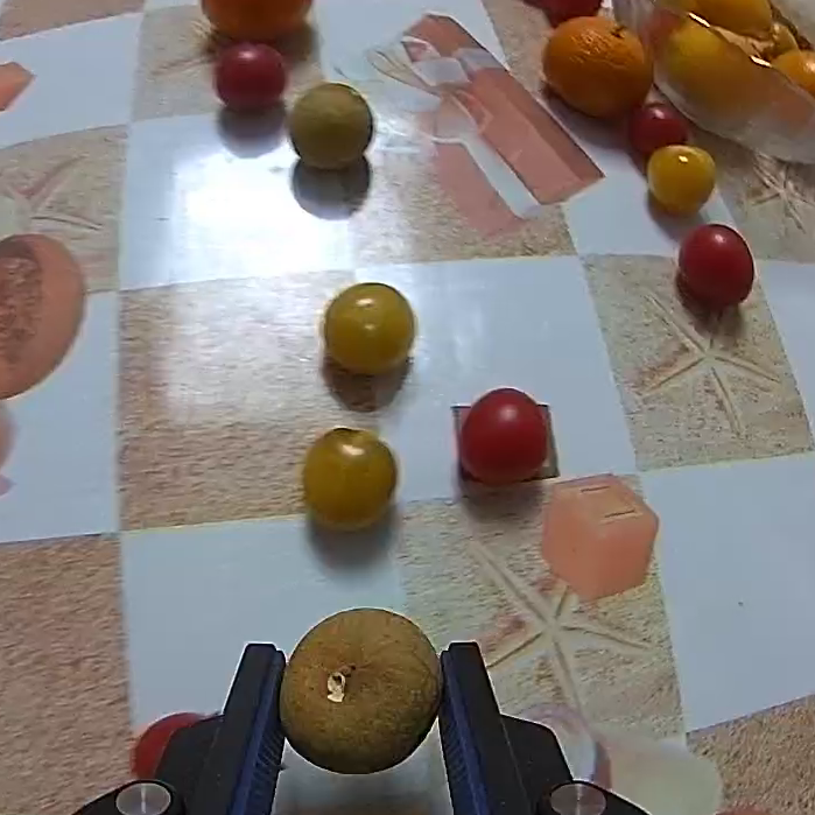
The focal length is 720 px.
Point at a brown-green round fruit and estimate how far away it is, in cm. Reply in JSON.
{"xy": [359, 707], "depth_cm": 10.3}
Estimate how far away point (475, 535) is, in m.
0.165
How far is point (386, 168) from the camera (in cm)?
19.8
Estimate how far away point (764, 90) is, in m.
0.171
